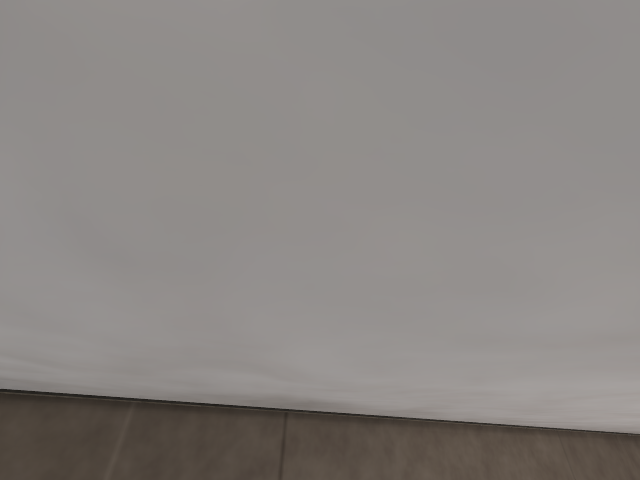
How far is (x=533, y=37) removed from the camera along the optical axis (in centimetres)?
8.9

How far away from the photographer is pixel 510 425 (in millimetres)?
2105

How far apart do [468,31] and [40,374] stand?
1.171m

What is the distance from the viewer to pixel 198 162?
135 millimetres

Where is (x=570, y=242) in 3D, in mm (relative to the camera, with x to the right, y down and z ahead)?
(159, 2, 178)

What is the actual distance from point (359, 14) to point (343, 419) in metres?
2.061

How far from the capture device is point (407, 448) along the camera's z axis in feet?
5.957

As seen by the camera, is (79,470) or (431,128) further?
(79,470)

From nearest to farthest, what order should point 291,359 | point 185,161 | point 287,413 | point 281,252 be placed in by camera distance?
point 185,161
point 281,252
point 291,359
point 287,413

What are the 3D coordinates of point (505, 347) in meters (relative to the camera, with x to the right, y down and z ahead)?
(0.254, 0.147, 0.381)

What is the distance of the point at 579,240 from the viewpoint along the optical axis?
0.176 m

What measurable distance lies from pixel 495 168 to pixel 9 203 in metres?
0.271

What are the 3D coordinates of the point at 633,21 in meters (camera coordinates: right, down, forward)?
(0.095, -0.066, 0.084)

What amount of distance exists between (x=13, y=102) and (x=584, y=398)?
1183 millimetres

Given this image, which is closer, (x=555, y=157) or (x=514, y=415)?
(x=555, y=157)

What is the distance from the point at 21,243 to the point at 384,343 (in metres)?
0.385

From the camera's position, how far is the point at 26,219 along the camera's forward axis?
0.588 feet

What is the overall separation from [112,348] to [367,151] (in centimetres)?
56.3

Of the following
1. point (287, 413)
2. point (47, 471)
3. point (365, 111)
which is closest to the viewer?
point (365, 111)

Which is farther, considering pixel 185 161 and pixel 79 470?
pixel 79 470

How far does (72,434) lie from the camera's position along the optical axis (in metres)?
1.275

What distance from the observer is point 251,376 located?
67.1 cm

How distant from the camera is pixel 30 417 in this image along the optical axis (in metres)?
1.253
